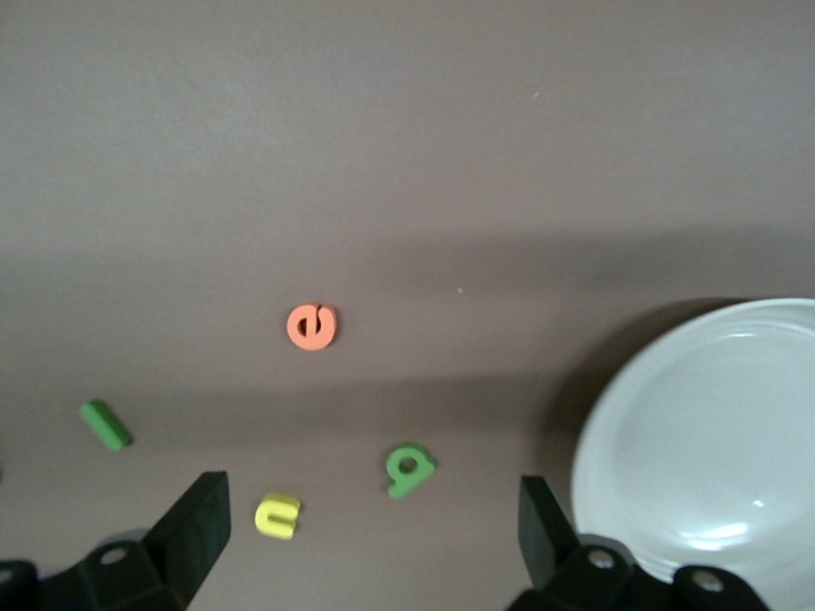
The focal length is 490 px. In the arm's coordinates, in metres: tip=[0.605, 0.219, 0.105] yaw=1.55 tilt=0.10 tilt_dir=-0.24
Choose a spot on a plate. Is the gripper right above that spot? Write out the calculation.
Plate: at (694, 474)
Spot straight below the gripper: (393, 371)
Gap right in the picture ~ 0.173 m
Gap up in the picture ~ -0.064 m
Picture right, in the arm's axes = (cos(yaw), sin(yaw)) = (cos(1.55), sin(1.55)) = (0.021, 1.000)
Picture up, in the arm's axes = (-sin(yaw), cos(yaw)) = (-1.000, 0.021)
Move = gap right * picture right + gap up * picture up = 0.173 * (0.021, 1.000) + (-0.064) * (-1.000, 0.021) = (0.068, 0.172) m
New position = tip + move = (0.605, 0.219) + (0.068, 0.172) = (0.673, 0.391) m
Length of the move = sqrt(0.068**2 + 0.172**2) = 0.185 m
Lined up (within 0.02 m)? 0.185 >= 0.02, so no
